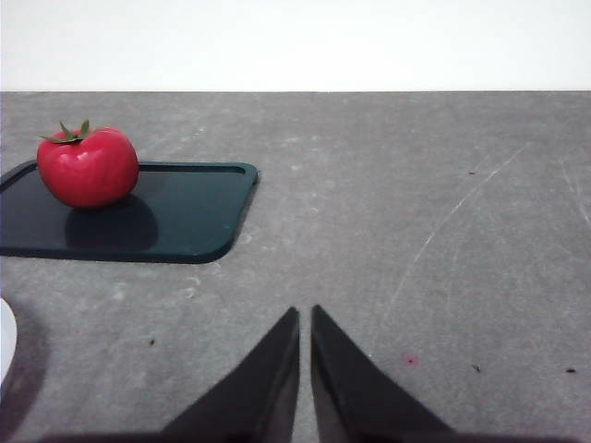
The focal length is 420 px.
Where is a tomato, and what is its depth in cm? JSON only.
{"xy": [89, 170], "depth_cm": 35.5}
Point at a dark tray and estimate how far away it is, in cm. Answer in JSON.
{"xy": [179, 217], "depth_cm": 37.5}
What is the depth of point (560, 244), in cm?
33.3
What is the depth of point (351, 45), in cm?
64.6
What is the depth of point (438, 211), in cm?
37.7
